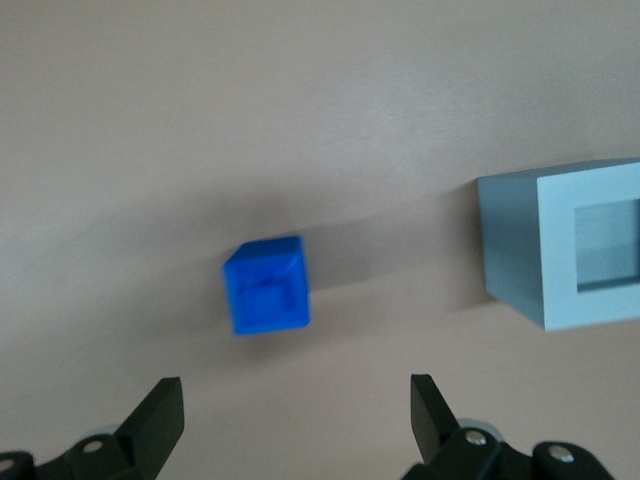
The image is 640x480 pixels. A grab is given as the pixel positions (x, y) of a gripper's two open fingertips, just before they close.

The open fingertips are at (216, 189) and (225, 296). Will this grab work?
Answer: No

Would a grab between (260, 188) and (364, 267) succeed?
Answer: No

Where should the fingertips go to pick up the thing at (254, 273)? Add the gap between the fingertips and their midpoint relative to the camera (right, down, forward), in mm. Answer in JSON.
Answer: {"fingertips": [[221, 290], [321, 274]], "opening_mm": 67, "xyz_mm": [-35, 28, 256]}

